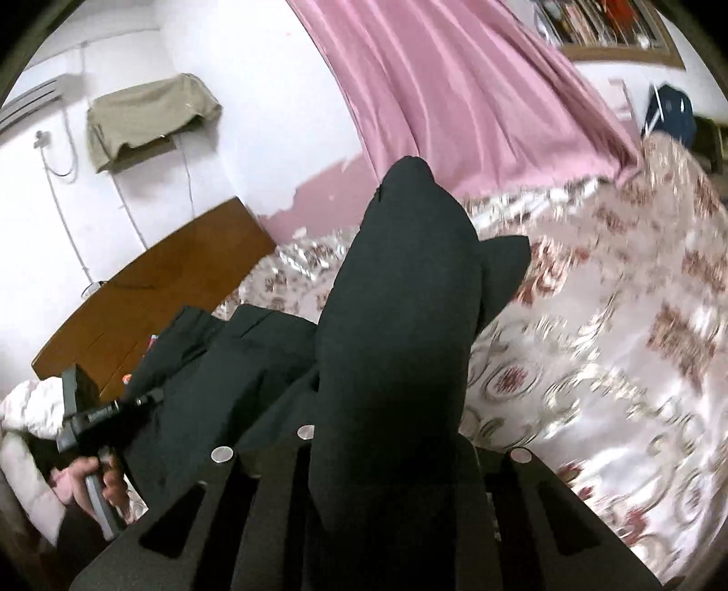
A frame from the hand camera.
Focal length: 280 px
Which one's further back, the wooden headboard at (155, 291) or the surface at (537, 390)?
The wooden headboard at (155, 291).

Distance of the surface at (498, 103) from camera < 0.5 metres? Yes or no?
No.

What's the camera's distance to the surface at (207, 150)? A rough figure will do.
1.34 metres.

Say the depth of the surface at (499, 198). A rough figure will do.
0.81 metres.

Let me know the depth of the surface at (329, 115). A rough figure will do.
1.08 metres.

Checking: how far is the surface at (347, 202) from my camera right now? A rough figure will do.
1.34 metres.

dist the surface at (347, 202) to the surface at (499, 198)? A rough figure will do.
0.77 metres.

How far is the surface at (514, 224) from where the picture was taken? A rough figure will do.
0.70 metres.

